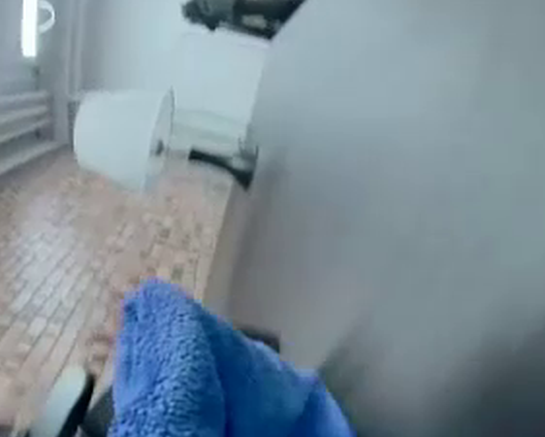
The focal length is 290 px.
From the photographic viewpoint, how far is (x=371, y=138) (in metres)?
0.206

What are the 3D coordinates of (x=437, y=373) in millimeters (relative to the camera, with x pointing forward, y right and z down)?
(98, 64, 51)

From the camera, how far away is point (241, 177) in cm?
64.0

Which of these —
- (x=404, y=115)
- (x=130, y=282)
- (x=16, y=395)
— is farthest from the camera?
(x=130, y=282)

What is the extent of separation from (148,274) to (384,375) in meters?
1.198

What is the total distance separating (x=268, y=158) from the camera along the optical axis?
0.525 meters

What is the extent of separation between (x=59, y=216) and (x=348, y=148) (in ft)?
5.422

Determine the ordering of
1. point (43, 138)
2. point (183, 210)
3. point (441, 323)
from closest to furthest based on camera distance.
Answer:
point (441, 323) < point (183, 210) < point (43, 138)

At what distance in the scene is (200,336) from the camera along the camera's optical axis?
0.076m

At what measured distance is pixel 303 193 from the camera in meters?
0.308

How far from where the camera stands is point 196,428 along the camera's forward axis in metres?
0.057

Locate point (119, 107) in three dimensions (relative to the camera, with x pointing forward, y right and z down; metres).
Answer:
(0.522, -0.268, -0.226)

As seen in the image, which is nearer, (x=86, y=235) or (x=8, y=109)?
(x=86, y=235)

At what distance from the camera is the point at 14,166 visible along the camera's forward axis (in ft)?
6.267

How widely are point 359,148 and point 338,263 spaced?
0.080 meters

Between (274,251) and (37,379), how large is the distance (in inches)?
29.98

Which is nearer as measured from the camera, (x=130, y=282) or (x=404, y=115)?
(x=404, y=115)

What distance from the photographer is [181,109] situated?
337.8 cm

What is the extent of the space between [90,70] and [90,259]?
292.0 centimetres

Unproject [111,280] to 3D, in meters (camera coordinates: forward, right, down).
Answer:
(1.045, -0.639, 0.222)

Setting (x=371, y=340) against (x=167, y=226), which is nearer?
(x=371, y=340)

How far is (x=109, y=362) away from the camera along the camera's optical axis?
0.699 metres

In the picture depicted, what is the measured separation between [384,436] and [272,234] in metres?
0.287
